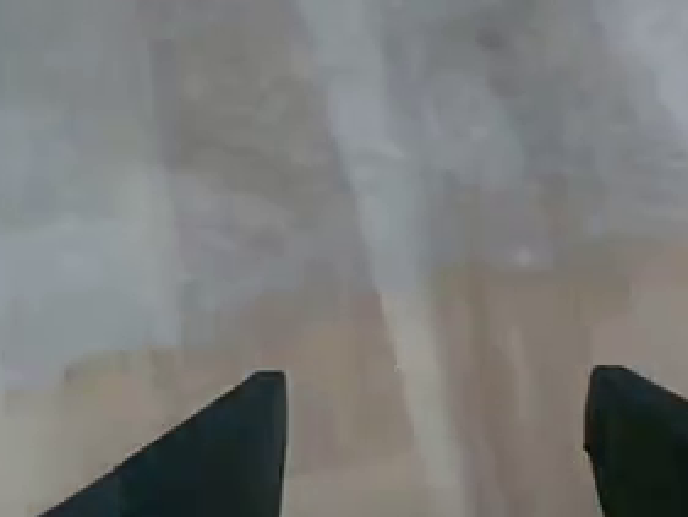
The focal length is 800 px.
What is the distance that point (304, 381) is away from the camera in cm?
18.8

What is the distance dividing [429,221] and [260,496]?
0.12m

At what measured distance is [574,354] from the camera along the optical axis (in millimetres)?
189

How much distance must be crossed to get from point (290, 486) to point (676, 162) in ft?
0.43

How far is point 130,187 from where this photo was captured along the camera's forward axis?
0.680ft

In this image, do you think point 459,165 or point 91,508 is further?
point 459,165

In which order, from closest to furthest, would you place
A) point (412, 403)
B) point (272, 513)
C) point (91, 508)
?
point (91, 508), point (272, 513), point (412, 403)

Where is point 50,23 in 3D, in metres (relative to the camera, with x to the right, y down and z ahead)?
(-0.084, -0.067, 0.228)

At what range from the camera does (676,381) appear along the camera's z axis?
187 mm

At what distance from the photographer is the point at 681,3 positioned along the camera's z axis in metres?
0.23

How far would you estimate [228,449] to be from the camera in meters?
0.08

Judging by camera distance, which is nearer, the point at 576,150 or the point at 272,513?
the point at 272,513

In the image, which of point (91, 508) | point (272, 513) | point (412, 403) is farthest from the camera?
point (412, 403)

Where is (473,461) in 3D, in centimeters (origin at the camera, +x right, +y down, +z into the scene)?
(3.0, 4.6, 18.0)

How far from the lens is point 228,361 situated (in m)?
0.19

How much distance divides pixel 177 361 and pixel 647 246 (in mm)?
120

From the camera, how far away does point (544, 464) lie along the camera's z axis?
0.589 ft

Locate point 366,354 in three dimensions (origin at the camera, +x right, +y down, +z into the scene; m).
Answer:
(0.005, 0.023, 0.190)

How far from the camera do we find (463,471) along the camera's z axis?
17.9 centimetres

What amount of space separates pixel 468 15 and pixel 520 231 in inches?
2.70

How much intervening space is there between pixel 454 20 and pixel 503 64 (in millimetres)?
20

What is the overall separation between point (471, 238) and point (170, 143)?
0.273 ft
